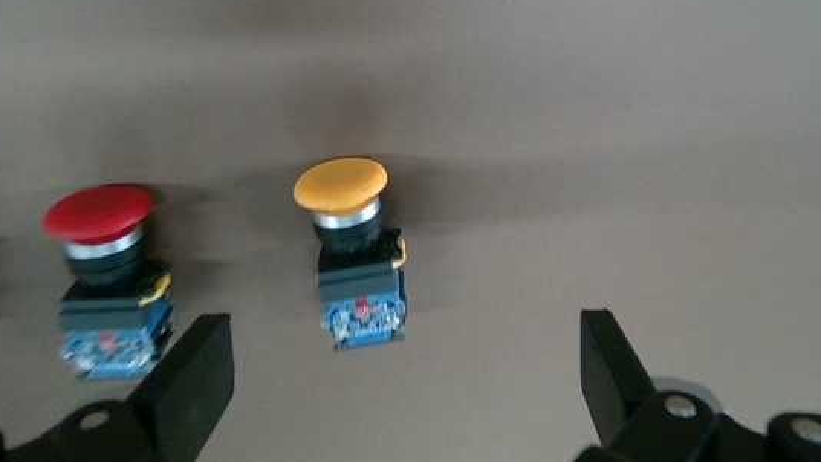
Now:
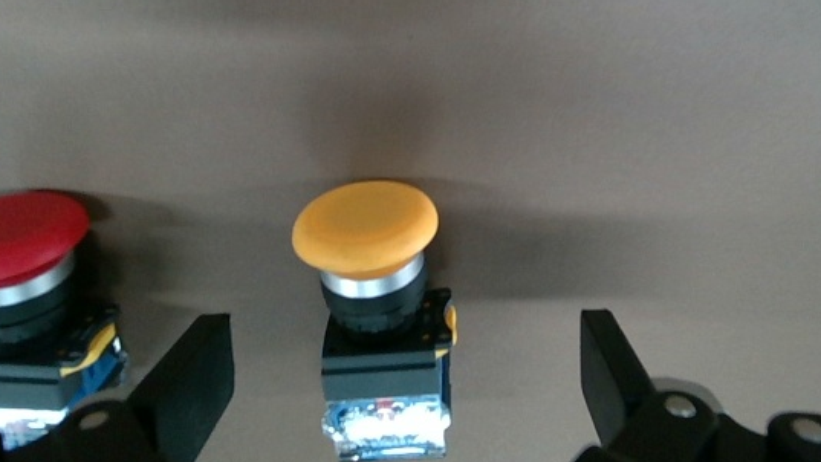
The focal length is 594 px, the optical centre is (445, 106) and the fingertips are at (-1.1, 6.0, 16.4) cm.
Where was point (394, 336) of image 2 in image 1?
[365, 255]
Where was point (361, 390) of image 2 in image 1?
[345, 294]
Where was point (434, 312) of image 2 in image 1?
[390, 242]
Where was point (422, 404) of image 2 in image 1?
[386, 301]
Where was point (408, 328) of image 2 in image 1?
[374, 250]
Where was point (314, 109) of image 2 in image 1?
[302, 111]
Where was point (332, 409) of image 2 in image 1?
[327, 310]
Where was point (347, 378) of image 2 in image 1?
[335, 286]
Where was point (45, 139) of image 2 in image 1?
[116, 148]
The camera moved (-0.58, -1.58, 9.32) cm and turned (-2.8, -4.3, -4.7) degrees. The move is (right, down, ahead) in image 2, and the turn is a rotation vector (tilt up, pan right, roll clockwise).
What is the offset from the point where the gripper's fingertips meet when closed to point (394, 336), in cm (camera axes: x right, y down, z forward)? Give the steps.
In image 1: (365, 255)
Lens distortion: small
Corrected for the turn = (365, 255) rotated by (2.8, 4.3, 4.7) degrees = (400, 218)
Parallax in y = 218 - 336 = -118 px
Pixels from centre = 218 - 106 = 112 px
Depth = (focal length × move down - pixels from centre × move ahead) / parallax = (594 × (-1.58) - 112 × 9.32) / (-118) = (-938.52 - 1043.84) / (-118) = -1982.36 / (-118) = 16.8 cm
Right of the camera = (x - centre x) × depth / focal length = (394 - 445) × 16.8 / 594 = -1.4 cm
Down from the camera = (y - centre y) × depth / focal length = (336 - 106) × 16.8 / 594 = 6.5 cm
From the fingertips = (right, down, depth) - fingertips = (-1.4, 6.5, 16.8) - (-1.1, 6.0, 16.4) = (-0.3, 0.5, 0.4) cm
Between the fingers? yes
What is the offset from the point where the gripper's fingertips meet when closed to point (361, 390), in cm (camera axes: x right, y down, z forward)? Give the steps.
In image 1: (345, 294)
Lens distortion: small
Corrected for the turn = (345, 294) rotated by (2.8, 4.3, 4.7) degrees = (378, 254)
Parallax in y = 254 - 390 = -136 px
Pixels from centre = 254 - 106 = 148 px
Depth = (focal length × move down - pixels from centre × move ahead) / parallax = (594 × (-1.58) - 148 × 9.32) / (-136) = (-938.52 - 1379.36) / (-136) = -2317.88 / (-136) = 17.0 cm
Right of the camera = (x - centre x) × depth / focal length = (361 - 445) × 17.0 / 594 = -2.4 cm
Down from the camera = (y - centre y) × depth / focal length = (390 - 106) × 17.0 / 594 = 8.1 cm
From the fingertips = (right, down, depth) - fingertips = (-2.4, 8.1, 17.0) - (-1.1, 6.0, 16.4) = (-1.3, 2.1, 0.6) cm
Between the fingers? no
